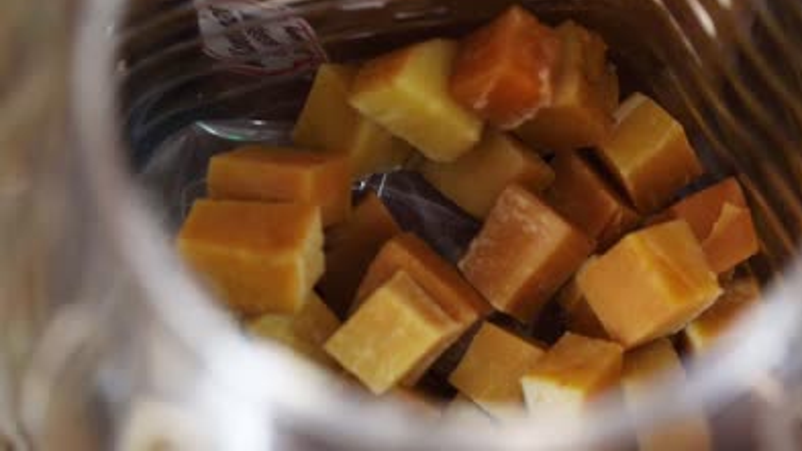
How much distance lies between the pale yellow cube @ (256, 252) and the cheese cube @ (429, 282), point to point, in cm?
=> Around 2.6 cm
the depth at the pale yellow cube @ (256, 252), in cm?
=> Around 27.6 cm
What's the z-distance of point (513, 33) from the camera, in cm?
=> Around 29.5 cm
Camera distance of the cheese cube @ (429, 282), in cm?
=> Around 28.8 cm
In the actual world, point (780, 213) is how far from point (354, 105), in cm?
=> Around 6.4 cm
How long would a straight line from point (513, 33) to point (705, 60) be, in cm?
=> Around 3.3 cm
